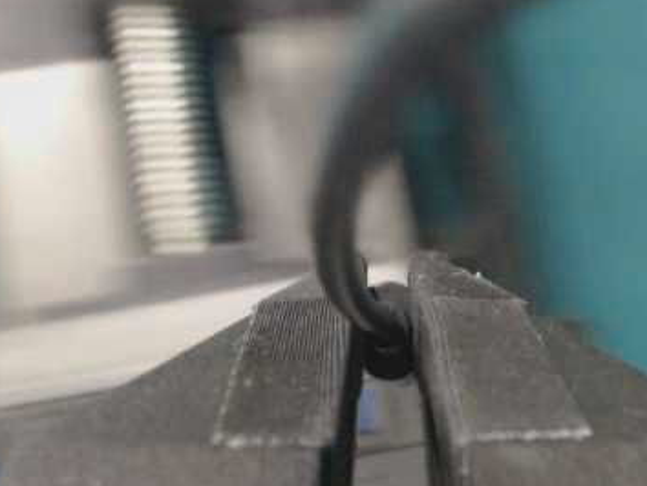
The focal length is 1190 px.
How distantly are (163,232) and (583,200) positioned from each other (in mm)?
115

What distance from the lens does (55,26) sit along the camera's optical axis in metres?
0.306

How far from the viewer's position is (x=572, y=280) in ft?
1.036

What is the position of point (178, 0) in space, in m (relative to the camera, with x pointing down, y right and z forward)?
(-0.059, -0.035, 0.290)

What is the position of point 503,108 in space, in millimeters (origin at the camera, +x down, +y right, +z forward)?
(-37, 50, 327)

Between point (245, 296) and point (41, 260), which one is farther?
point (41, 260)

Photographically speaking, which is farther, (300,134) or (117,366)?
(300,134)

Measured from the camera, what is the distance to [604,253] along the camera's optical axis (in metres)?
0.317

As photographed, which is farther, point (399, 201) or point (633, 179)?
point (633, 179)

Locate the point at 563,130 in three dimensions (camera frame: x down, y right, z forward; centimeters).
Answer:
(-3.1, 6.6, 32.4)

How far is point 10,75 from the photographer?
301 mm

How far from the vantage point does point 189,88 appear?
287 millimetres

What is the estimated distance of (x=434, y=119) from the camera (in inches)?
12.88

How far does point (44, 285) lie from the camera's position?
29.0 centimetres

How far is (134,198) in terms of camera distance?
11.57 inches

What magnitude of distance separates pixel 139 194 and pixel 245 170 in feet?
0.087

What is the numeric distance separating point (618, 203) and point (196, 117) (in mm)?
117

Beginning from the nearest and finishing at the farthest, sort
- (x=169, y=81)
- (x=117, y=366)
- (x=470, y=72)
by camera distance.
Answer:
1. (x=117, y=366)
2. (x=169, y=81)
3. (x=470, y=72)

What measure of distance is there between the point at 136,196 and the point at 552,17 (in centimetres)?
12.7

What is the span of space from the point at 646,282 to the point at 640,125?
4.4cm

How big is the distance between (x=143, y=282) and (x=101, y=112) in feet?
0.172

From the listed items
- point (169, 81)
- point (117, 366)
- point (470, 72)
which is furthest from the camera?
point (470, 72)

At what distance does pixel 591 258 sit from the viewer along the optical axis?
0.317m
